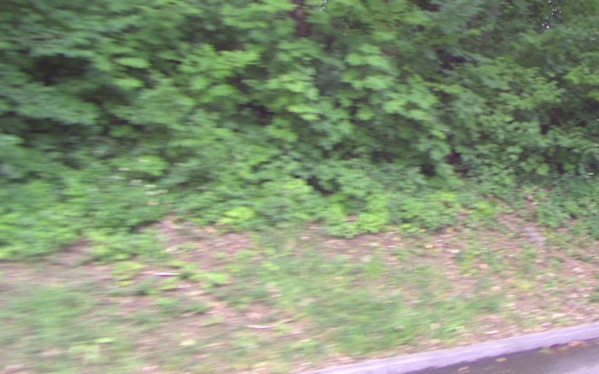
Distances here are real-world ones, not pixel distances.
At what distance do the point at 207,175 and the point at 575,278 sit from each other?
357cm

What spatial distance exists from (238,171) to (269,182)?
30 cm

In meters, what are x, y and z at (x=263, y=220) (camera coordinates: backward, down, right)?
(-6.02, 0.28, -0.30)

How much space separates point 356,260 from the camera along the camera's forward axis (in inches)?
225

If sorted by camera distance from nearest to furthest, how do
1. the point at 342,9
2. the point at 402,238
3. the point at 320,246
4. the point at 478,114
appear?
1. the point at 320,246
2. the point at 402,238
3. the point at 342,9
4. the point at 478,114

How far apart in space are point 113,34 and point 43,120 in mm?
1027

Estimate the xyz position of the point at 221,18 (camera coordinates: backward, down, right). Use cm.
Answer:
(-671, -160, -76)

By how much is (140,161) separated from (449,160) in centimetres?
389

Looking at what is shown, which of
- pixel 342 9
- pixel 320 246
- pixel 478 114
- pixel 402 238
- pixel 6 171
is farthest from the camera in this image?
pixel 478 114

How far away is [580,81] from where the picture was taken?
27.8 ft

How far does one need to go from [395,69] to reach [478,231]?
2.32 m

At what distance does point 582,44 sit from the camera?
8409mm

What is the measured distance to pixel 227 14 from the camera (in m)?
6.69

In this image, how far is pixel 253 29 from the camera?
670 cm

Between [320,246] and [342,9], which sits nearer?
[320,246]

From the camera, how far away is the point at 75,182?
5.70 metres

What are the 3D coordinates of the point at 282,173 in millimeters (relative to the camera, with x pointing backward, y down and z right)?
(-6245, -127, -141)

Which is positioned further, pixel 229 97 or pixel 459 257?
pixel 229 97

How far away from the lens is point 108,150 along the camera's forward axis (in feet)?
20.8

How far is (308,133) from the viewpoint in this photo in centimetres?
677

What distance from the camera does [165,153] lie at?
245 inches

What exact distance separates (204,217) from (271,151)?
1.06 meters

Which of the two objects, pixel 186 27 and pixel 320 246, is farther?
pixel 186 27
